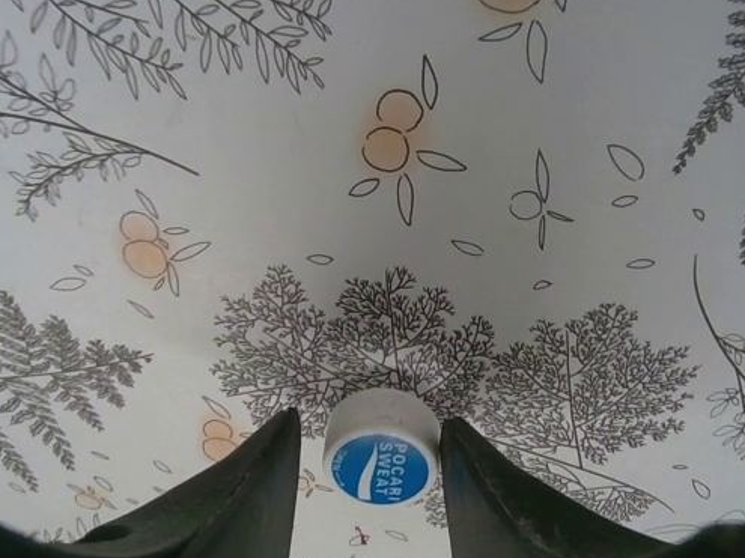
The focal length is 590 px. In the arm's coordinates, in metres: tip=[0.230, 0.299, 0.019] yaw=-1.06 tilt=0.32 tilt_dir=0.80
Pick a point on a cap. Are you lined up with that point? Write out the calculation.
Cap: at (381, 447)
Going straight down, the gripper lands at: (369, 425)
Offset right in the image ≈ 0.004 m
Offset up in the image ≈ 0.001 m
Image right, in the arm's axes = (cos(yaw), sin(yaw)) = (cos(-1.06), sin(-1.06)) = (0.489, -0.872)
Image up, in the arm's axes = (-sin(yaw), cos(yaw)) = (0.872, 0.489)
Move = offset right × image right + offset up × image up = 0.004 × (0.489, -0.872) + 0.001 × (0.872, 0.489) = (0.003, -0.003) m
Goal = tip + move = (0.230, 0.299) + (0.003, -0.003) = (0.233, 0.296) m
Length of the move = √(0.003² + (-0.003)²) = 0.004 m
Lined up (within 0.02 m)? 0.004 < 0.02, so yes
